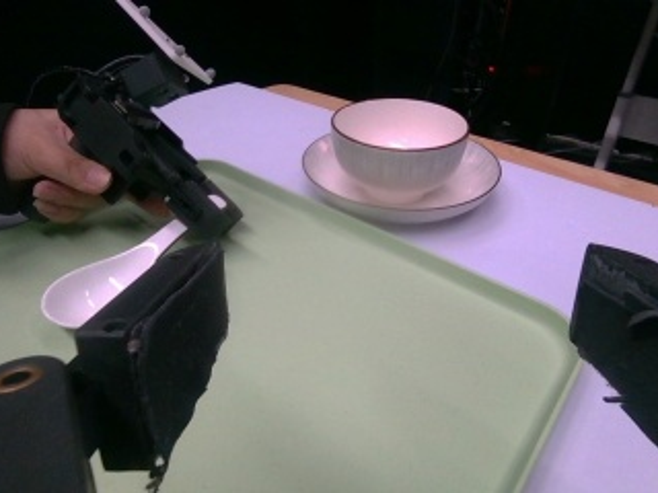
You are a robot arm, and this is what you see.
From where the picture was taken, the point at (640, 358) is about 7.1 centimeters away.
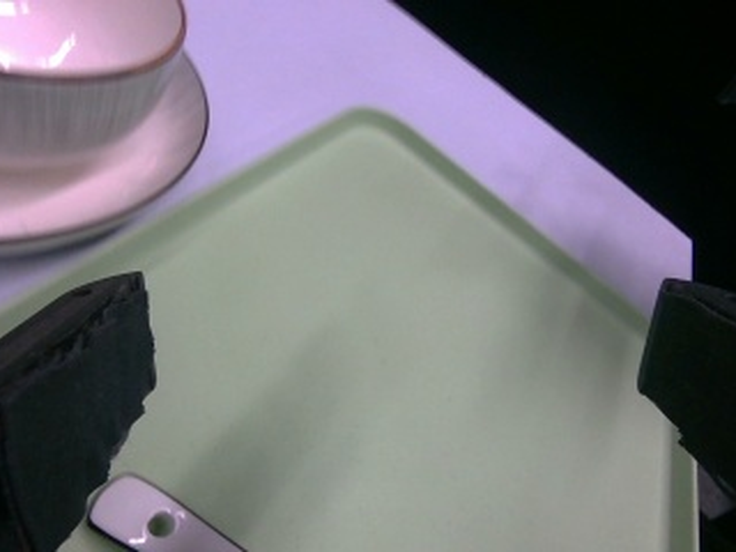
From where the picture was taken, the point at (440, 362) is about 23.5 centimeters away.
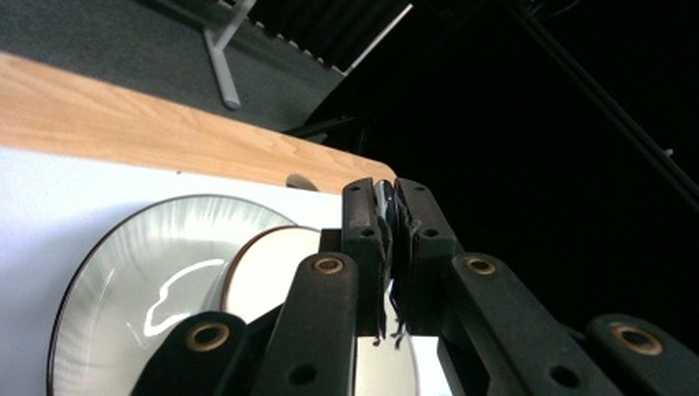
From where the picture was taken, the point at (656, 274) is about 89.4 centimeters away.
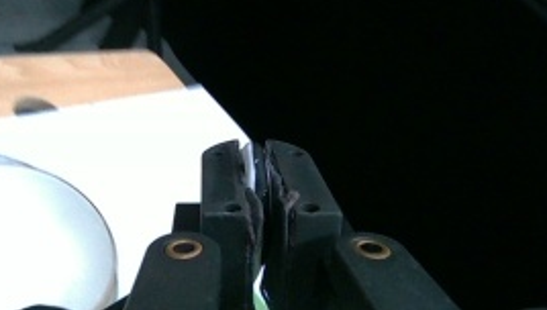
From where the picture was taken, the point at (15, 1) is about 150.0 centimeters away.
